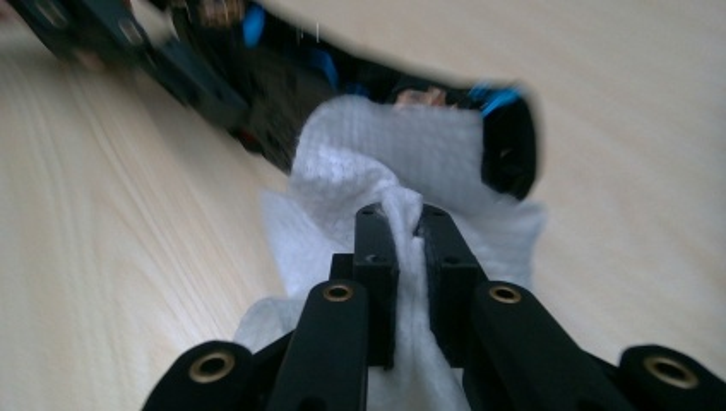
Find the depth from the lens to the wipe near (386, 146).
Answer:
11.9 centimeters.
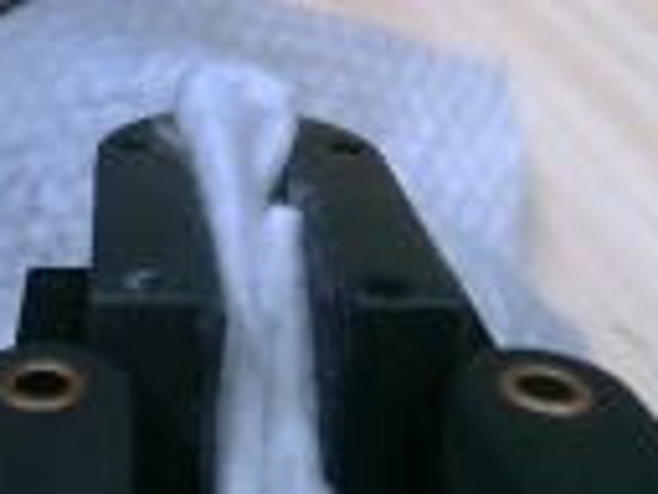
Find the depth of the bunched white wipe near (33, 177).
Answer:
10.8 centimeters.
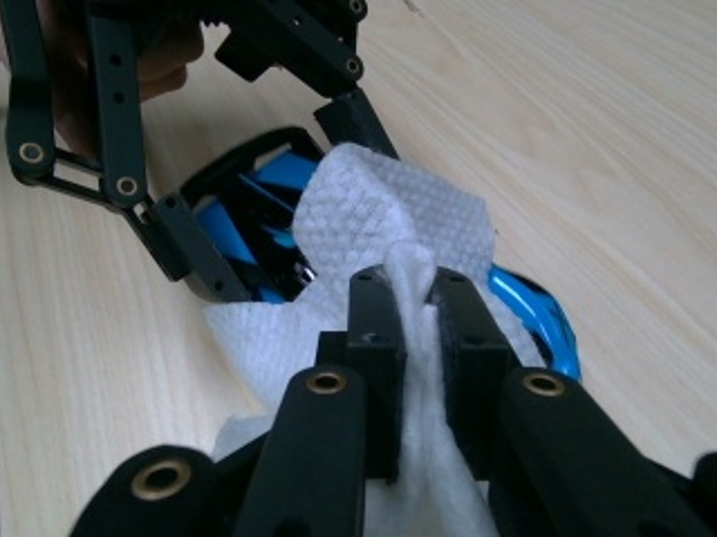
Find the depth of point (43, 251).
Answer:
20.5 centimeters.
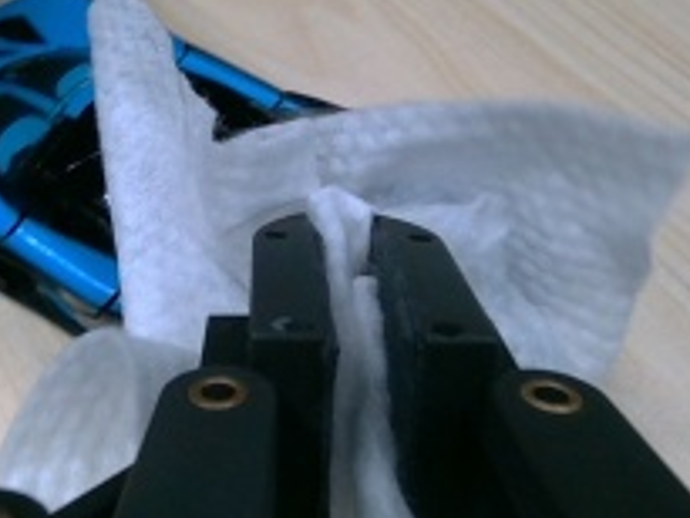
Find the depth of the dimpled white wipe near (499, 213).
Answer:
14.2 centimeters.
